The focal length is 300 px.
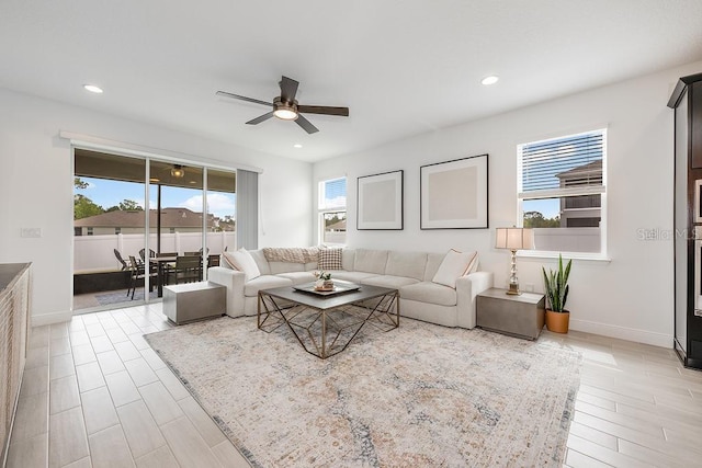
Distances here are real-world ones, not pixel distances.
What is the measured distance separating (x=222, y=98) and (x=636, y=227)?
4.74 metres

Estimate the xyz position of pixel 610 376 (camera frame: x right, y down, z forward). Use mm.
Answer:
(2044, 1124, 2326)

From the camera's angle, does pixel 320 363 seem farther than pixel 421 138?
No

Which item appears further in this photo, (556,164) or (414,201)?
(414,201)

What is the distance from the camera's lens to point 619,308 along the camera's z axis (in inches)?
123

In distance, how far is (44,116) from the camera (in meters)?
3.62

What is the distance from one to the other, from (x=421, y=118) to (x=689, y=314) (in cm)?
339

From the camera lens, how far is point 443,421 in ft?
5.81

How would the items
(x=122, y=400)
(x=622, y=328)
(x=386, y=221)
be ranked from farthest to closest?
1. (x=386, y=221)
2. (x=622, y=328)
3. (x=122, y=400)

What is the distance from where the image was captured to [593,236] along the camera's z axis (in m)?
3.36

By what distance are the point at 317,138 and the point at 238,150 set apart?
1597 mm

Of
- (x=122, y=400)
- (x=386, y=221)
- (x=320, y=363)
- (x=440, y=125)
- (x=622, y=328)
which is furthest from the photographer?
(x=386, y=221)

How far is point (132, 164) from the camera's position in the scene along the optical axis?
4.53 metres

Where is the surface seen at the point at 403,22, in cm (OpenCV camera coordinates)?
(40, -162, 226)

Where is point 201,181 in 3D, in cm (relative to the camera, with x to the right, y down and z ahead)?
(-265, -93, 522)

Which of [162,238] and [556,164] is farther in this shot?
[162,238]

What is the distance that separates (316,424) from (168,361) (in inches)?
64.1

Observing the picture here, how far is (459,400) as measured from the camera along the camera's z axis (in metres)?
1.99

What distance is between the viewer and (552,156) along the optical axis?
3613 millimetres

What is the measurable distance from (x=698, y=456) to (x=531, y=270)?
2.33m

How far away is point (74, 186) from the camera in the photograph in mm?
3986

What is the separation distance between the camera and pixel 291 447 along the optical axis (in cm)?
156

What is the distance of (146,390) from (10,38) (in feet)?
10.2
